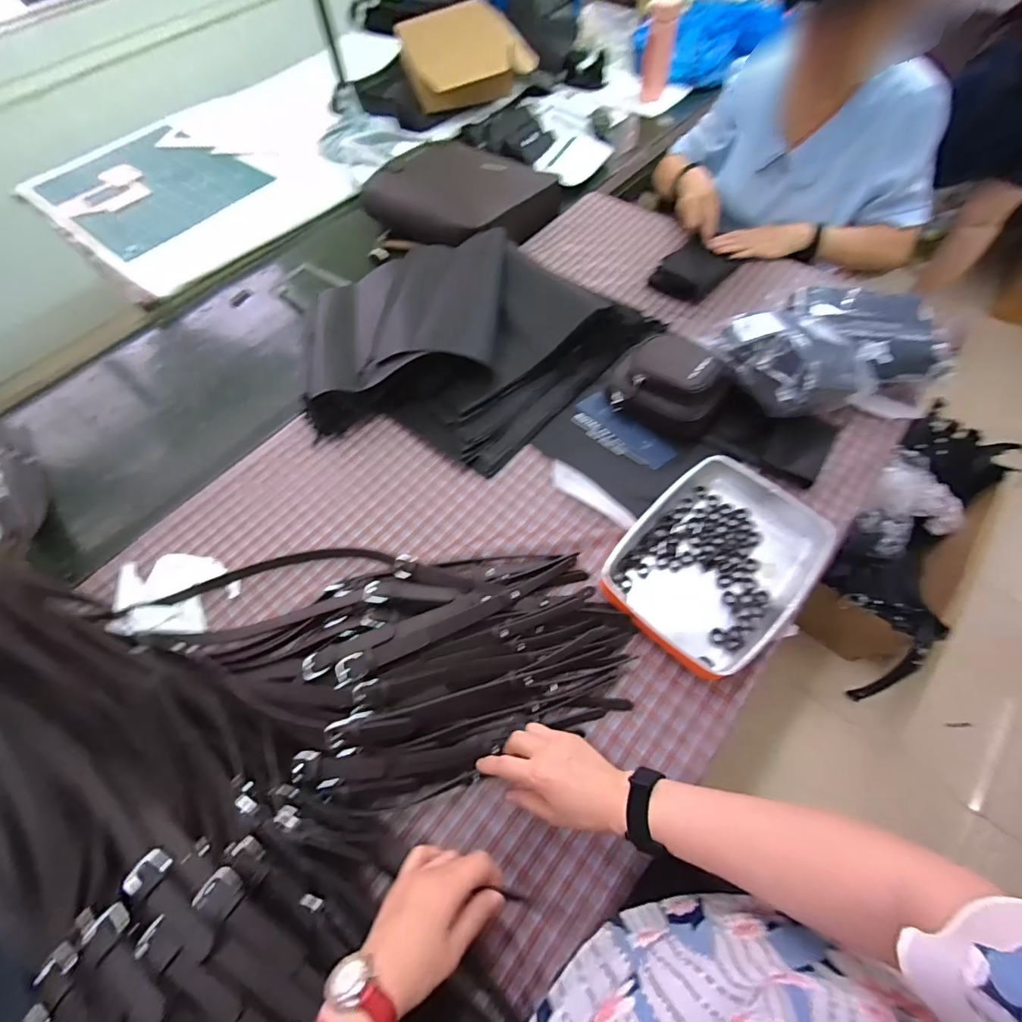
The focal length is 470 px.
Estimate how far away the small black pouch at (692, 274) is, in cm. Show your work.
Opposite edges: (647, 285), (738, 264)
Actual span ≈ 18.5 cm
Span in pixels = √((738 - 647)² + (285 - 264)²) = 93 px
Depth = focal length × actual span / span in pixels = 470 × 18.5 / 93 = 93.5 cm
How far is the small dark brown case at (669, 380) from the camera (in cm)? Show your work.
Opposite edges: (623, 356), (720, 412)
Actual span ≈ 17.4 cm
Span in pixels = √((720 - 623)² + (412 - 356)²) = 112 px
Depth = focal length × actual span / span in pixels = 470 × 17.4 / 112 = 73.0 cm
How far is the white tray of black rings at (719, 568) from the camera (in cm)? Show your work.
Opposite edges: (778, 486), (653, 641)
Actual span ≈ 26.5 cm
Span in pixels = √((778 - 653)² + (641 - 486)²) = 199 px
Depth = focal length × actual span / span in pixels = 470 × 26.5 / 199 = 62.6 cm
